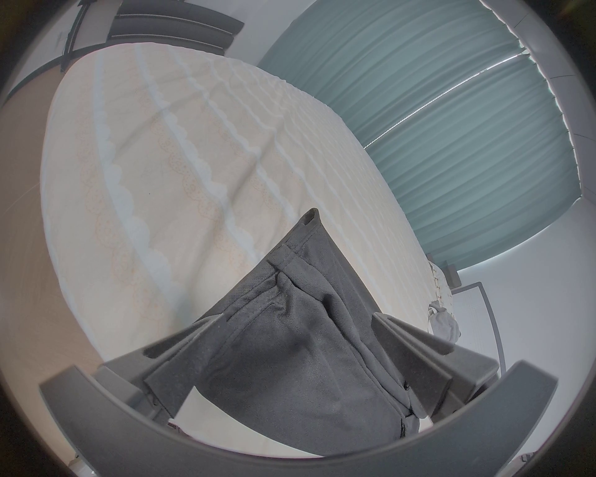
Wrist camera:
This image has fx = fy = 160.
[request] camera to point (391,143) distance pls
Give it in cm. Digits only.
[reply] 122.2
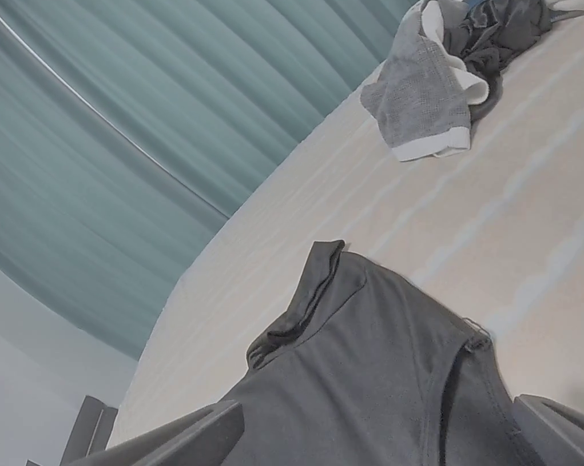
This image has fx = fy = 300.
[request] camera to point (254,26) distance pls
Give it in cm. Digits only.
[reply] 134.7
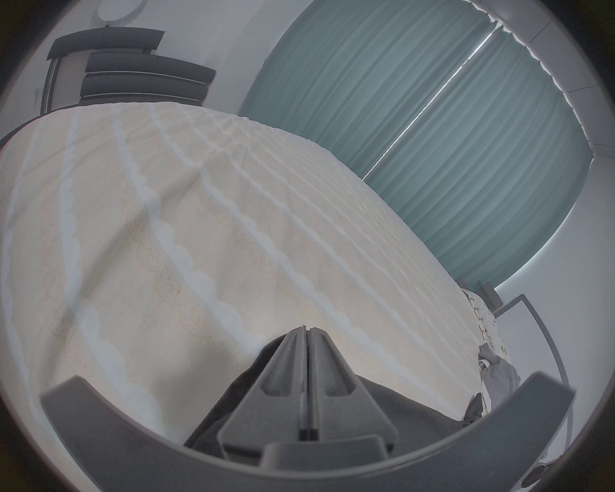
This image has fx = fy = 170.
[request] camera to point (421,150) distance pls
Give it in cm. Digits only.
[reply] 105.4
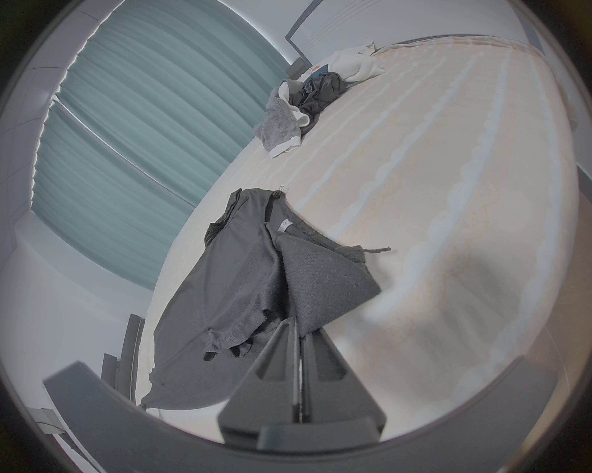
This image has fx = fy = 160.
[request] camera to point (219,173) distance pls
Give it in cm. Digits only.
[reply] 144.6
